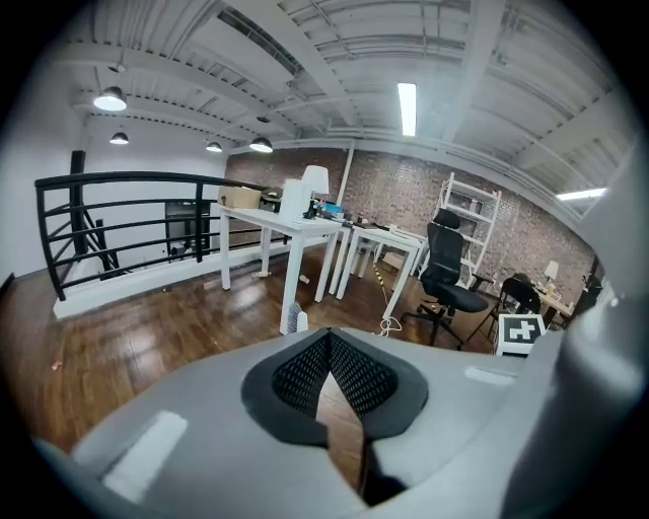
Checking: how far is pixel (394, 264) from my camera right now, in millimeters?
2509 millimeters.

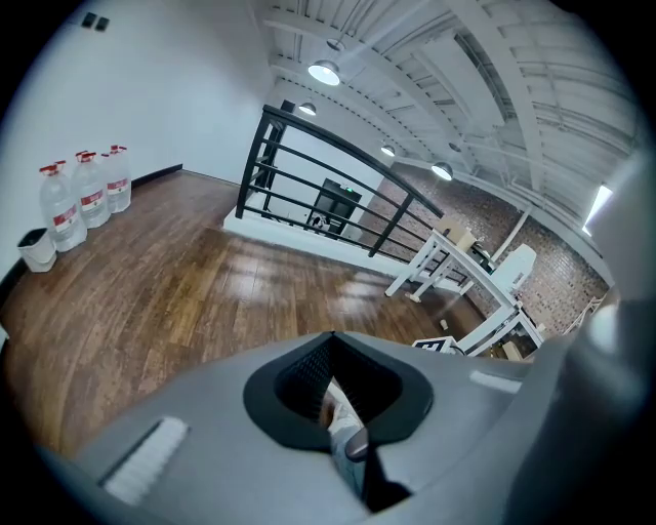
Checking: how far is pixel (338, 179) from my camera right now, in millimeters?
6337 millimeters.

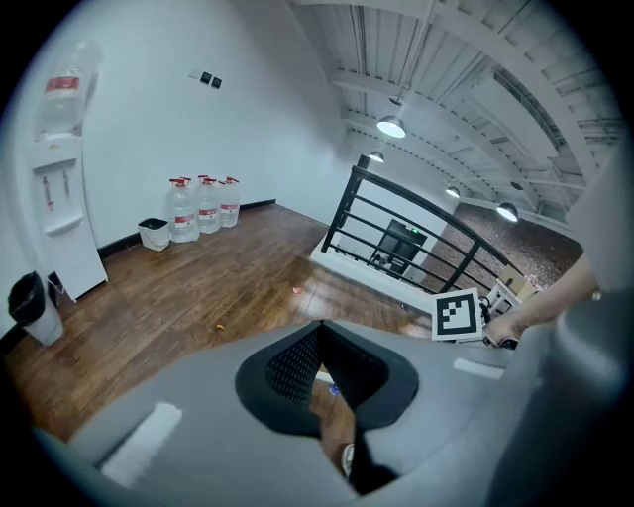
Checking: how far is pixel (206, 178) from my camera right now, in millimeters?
1112 millimeters.

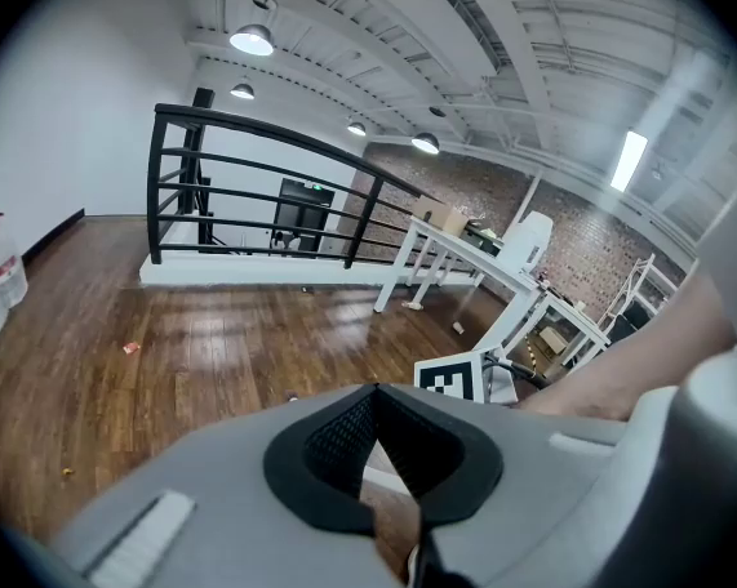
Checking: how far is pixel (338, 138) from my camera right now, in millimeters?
5140 millimeters.

